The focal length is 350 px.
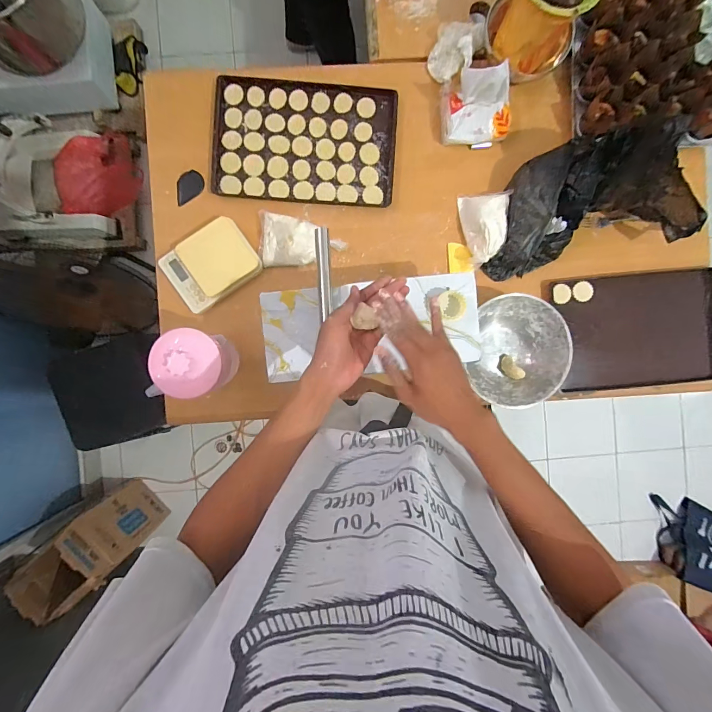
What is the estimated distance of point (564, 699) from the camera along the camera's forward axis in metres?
0.19

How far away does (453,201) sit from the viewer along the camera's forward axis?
0.75m

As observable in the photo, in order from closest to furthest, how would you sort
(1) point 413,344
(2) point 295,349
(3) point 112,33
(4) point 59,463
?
(1) point 413,344
(2) point 295,349
(4) point 59,463
(3) point 112,33

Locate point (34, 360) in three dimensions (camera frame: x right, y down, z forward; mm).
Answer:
(-1030, 15, 1125)

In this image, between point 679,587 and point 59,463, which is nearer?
point 59,463

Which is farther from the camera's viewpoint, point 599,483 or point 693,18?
point 599,483

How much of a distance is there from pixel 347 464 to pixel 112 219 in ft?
4.85

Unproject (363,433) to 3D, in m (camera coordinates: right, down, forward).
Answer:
(0.009, 0.094, 0.427)

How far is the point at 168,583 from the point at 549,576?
371mm

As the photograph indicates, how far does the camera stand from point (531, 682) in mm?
198

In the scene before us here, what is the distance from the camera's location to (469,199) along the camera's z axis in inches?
28.90

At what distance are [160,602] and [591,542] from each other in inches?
15.89

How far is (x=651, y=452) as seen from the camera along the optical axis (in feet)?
4.88

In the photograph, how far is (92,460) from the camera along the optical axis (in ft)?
4.56

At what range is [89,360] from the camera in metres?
1.07

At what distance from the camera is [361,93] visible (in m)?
0.73

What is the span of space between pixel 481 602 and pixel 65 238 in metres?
1.70

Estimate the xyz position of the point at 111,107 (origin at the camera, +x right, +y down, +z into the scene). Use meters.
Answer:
(-0.963, -0.978, 1.385)

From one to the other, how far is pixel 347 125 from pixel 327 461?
0.69 metres

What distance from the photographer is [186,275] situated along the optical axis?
72.0cm

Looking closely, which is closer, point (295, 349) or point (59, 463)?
point (295, 349)

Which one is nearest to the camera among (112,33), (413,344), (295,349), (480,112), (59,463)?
(413,344)

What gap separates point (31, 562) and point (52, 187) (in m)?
1.35
